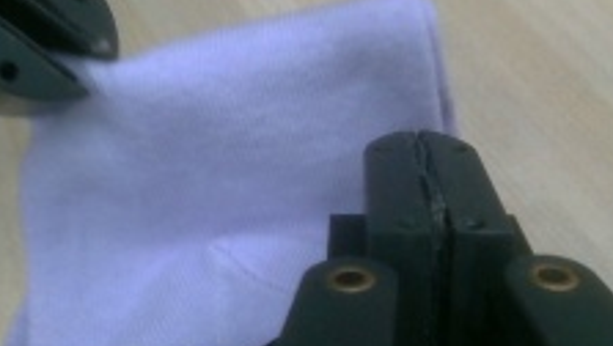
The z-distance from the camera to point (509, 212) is 13 cm.
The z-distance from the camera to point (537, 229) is 13 cm.
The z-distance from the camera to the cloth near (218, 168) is 10 cm.
